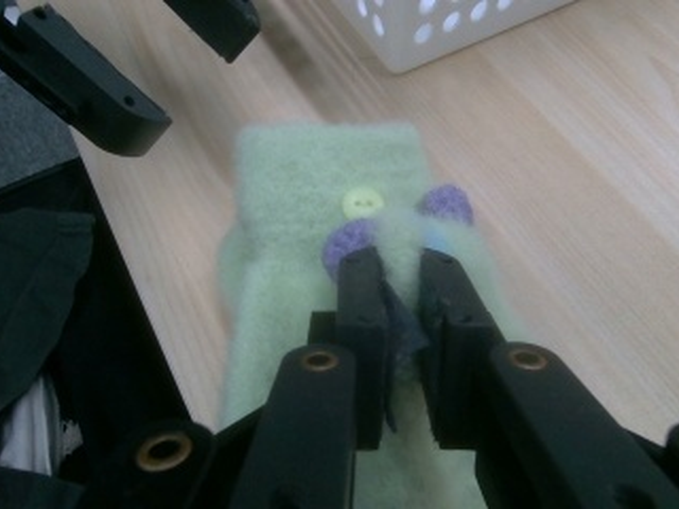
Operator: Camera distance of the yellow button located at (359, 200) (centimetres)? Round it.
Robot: Close to 10 cm.
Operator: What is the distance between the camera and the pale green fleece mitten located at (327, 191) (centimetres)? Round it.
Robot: Roughly 10 cm from the viewpoint.
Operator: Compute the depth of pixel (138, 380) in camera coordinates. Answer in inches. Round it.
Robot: About 9 in from the camera.
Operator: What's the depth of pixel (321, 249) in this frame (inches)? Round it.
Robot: Maybe 4 in.
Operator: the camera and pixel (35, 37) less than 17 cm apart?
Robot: yes
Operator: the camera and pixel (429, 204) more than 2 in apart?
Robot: yes
